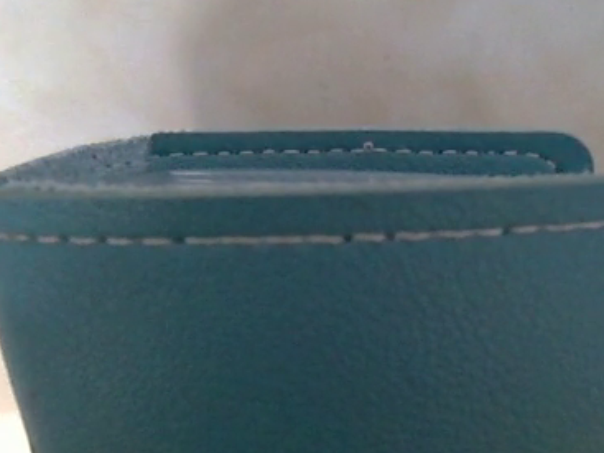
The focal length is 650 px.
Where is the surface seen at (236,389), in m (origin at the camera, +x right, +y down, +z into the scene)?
(-0.005, 0.013, 0.051)

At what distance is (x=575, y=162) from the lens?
0.285 ft

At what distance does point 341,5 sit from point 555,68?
3.1cm

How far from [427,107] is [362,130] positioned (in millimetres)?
11

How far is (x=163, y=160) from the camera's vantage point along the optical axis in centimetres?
9.2

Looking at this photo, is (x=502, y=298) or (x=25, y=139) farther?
(x=25, y=139)

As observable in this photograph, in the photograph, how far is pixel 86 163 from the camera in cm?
8.3

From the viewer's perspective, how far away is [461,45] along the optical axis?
91 millimetres

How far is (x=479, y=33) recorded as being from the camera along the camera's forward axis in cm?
9.0

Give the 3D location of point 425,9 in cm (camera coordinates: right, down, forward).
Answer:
(1.7, -3.0, 9.0)

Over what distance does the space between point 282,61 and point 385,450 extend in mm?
60

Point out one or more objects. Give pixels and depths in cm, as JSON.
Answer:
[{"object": "teal card holder", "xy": [334, 414], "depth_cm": 5.2}]

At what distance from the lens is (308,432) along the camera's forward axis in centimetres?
5.2

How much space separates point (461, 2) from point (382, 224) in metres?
0.053

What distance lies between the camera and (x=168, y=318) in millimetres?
50

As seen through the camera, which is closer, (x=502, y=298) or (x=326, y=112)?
(x=502, y=298)

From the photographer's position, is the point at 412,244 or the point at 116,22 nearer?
the point at 412,244

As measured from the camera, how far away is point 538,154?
87 millimetres
